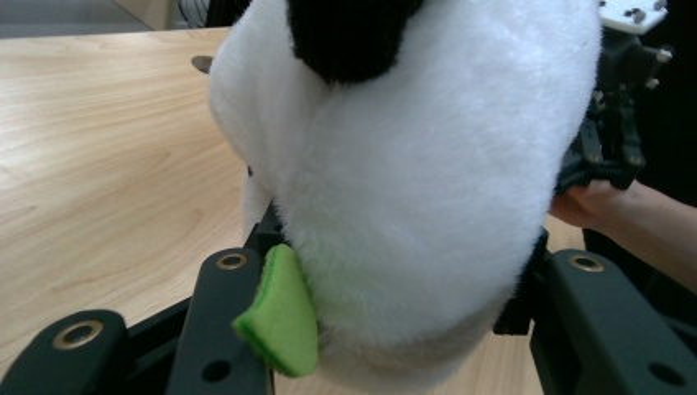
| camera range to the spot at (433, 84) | 0.06 meters |
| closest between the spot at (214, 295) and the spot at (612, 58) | The spot at (214, 295) |
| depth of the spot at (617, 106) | 0.24 meters |
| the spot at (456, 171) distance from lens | 0.07 meters |
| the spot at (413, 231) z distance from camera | 0.07 meters |
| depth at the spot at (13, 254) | 0.19 meters |
